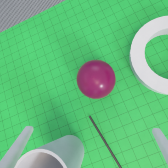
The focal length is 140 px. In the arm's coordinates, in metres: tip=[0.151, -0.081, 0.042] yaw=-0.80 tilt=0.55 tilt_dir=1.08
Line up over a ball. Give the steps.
Ball: at (96, 79)
Where the gripper would land: (104, 113)
Gap right in the image ≈ -0.005 m
Gap up in the image ≈ 0.048 m
Image right, in the arm's axes = (cos(yaw), sin(yaw)) = (cos(-0.80), sin(-0.80)) = (0.697, -0.717)
Image up, in the arm's axes = (-sin(yaw), cos(yaw)) = (0.717, 0.697)
Move = gap right × image right + gap up × image up = -0.005 × (0.697, -0.717) + 0.048 × (0.717, 0.697) = (0.031, 0.037) m
Goal = tip + move = (0.151, -0.081) + (0.031, 0.037) = (0.182, -0.044) m
Length of the move = √(0.031² + 0.037²) = 0.048 m
Lined up to begin with (within 0.02 m)? 0.048 ≥ 0.02, so no
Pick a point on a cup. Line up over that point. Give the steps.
Cup: at (48, 164)
Where the gripper would land: (104, 113)
Gap right in the image ≈ -0.075 m
Gap up in the image ≈ -0.066 m
Image right, in the arm's axes = (cos(yaw), sin(yaw)) = (cos(-0.80), sin(-0.80)) = (0.697, -0.717)
Image up, in the arm's axes = (-sin(yaw), cos(yaw)) = (0.717, 0.697)
Move = gap right × image right + gap up × image up = -0.075 × (0.697, -0.717) + (-0.066) × (0.717, 0.697) = (-0.100, 0.008) m
Goal = tip + move = (0.151, -0.081) + (-0.100, 0.008) = (0.051, -0.073) m
Length of the move = √((-0.100)² + 0.008²) = 0.100 m
Lined up to begin with (within 0.02 m)? 0.100 ≥ 0.02, so no
